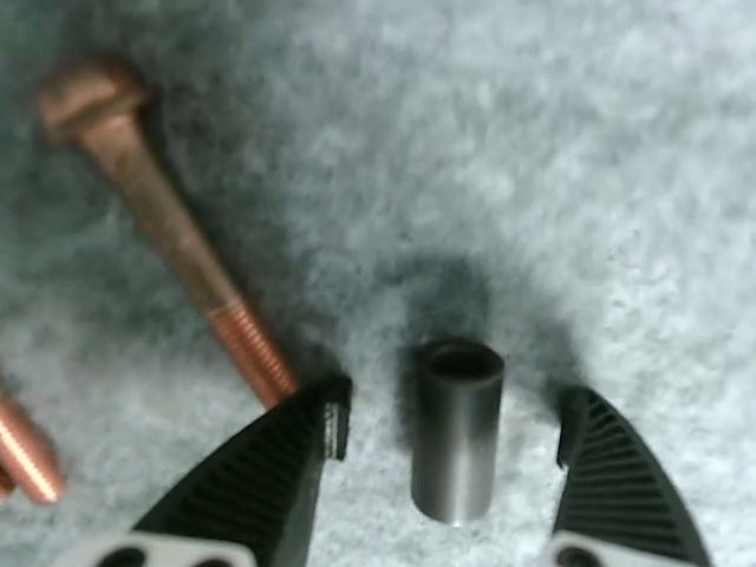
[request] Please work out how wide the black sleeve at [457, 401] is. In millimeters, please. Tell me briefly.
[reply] Measured across, the black sleeve at [457, 401] comes to 19 mm.
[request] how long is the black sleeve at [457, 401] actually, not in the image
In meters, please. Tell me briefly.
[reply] The object referred to as the black sleeve at [457, 401] is roughly 0.043 m long.
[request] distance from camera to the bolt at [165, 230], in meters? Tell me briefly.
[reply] Seen from the camera, the bolt at [165, 230] lies at a depth of 0.103 m.
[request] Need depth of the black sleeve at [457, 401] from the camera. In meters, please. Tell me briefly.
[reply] The range from the camera to the black sleeve at [457, 401] is 0.109 m.
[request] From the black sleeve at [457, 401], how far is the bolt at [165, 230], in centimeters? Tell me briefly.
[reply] The Euclidean distance from the black sleeve at [457, 401] to the bolt at [165, 230] measures 6.7 cm.
